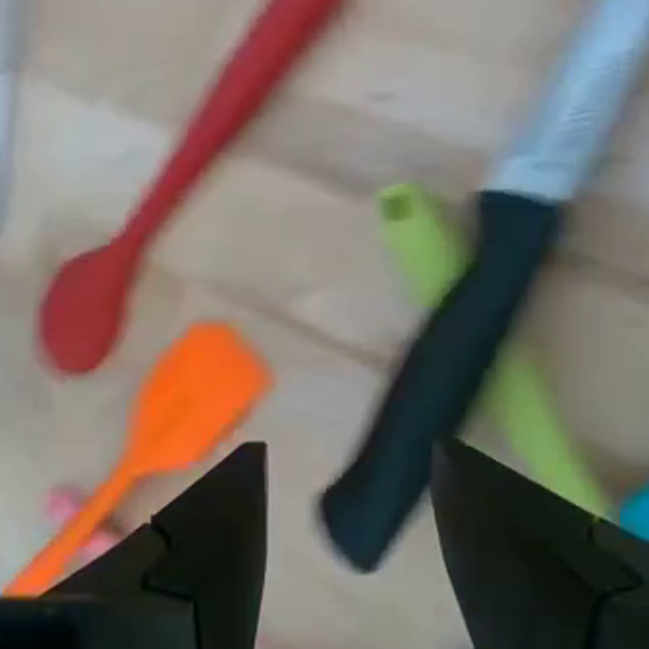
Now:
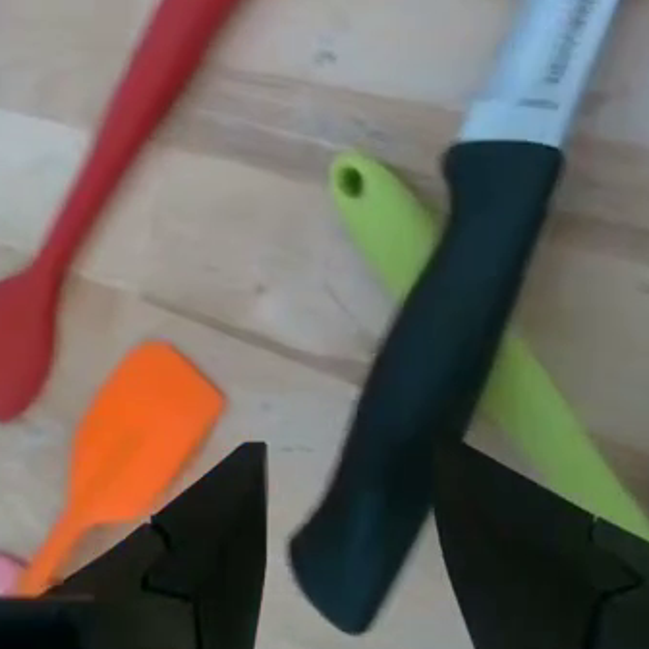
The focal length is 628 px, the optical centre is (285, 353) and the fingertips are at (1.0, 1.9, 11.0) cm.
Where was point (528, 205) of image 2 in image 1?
[532, 251]
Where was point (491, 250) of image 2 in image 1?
[501, 282]
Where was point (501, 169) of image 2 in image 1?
[515, 217]
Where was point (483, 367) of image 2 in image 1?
[478, 384]
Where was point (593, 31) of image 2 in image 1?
[607, 108]
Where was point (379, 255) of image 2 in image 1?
[413, 271]
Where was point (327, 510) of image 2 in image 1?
[349, 478]
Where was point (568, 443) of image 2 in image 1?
[550, 439]
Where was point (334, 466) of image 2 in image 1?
[356, 444]
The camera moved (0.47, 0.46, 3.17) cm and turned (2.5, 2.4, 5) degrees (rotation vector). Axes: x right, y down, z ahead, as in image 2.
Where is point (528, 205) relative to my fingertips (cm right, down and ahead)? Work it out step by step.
Same point in image 1: (532, 251)
Lens distortion: small
Corrected for the turn = (532, 251) rotated by (-2.5, -2.4, -5) degrees = (492, 261)
Shift in y = 261 - 205 = 56 px
Pixels from centre = 261 - 353 = -92 px
Depth = (focal length * move down - pixels from centre * move ahead) / shift = (628 * 0.46 - (-92) * 3.17) / 56 = (288.88 - (-291.64)) / 56 = 580.52 / 56 = 10.4 cm
Right of the camera = (x - centre x) * depth / focal length = (528 - 285) * 10.4 / 628 = 4.0 cm
Down from the camera = (y - centre y) * depth / focal length = (205 - 353) * 10.4 / 628 = -2.5 cm
Offset = (right, down, depth) - fingertips = (4.0, -2.5, 10.4) - (1.0, 1.9, 11.0) = (3.0, -4.4, -0.6) cm
Between the fingers? no
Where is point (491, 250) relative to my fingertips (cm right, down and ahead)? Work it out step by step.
Same point in image 1: (501, 282)
Lens distortion: small
Corrected for the turn = (501, 282) rotated by (-2.5, -2.4, -5) degrees = (465, 293)
Shift in y = 293 - 250 = 43 px
Pixels from centre = 293 - 353 = -60 px
Depth = (focal length * move down - pixels from centre * move ahead) / shift = (628 * 0.46 - (-60) * 3.17) / 43 = (288.88 - (-190.2)) / 43 = 479.08 / 43 = 11.1 cm
Right of the camera = (x - centre x) * depth / focal length = (491 - 285) * 11.1 / 628 = 3.6 cm
Down from the camera = (y - centre y) * depth / focal length = (250 - 353) * 11.1 / 628 = -1.8 cm
Offset = (right, down, depth) - fingertips = (3.6, -1.8, 11.1) - (1.0, 1.9, 11.0) = (2.6, -3.7, 0.1) cm
Between the fingers? no
